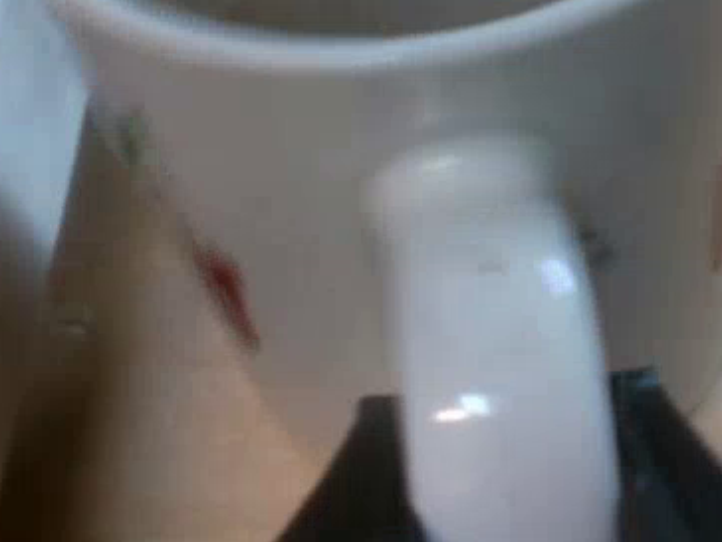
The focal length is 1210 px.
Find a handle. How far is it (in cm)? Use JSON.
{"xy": [492, 320], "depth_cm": 9.6}
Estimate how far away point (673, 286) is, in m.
0.146
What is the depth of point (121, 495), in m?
0.182
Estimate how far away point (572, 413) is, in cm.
9.3
